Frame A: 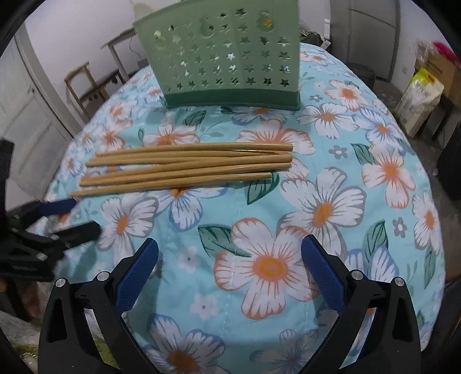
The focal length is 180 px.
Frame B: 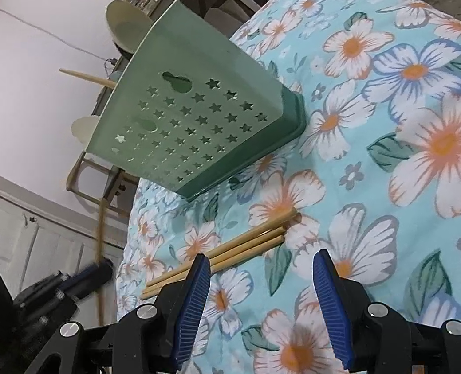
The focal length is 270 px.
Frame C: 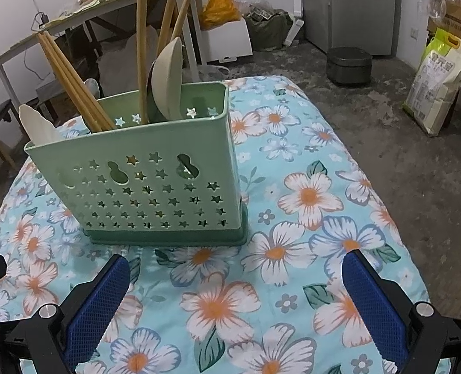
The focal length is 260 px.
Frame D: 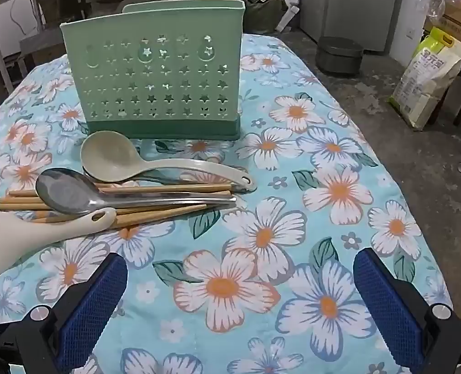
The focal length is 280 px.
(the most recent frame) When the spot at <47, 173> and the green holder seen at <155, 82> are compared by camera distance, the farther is the green holder seen at <155, 82>.
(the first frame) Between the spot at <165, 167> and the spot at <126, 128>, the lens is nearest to the spot at <165, 167>.
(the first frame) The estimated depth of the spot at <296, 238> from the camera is 106 mm.
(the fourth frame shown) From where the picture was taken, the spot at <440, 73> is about 964 mm away.
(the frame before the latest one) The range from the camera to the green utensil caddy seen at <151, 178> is 200 mm.
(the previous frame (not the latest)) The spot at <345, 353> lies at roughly 166 mm from the camera.
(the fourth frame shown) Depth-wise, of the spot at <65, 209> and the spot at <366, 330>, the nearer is the spot at <366, 330>.
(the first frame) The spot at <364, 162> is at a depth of 122 mm.
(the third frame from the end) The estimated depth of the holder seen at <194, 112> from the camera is 219 mm.
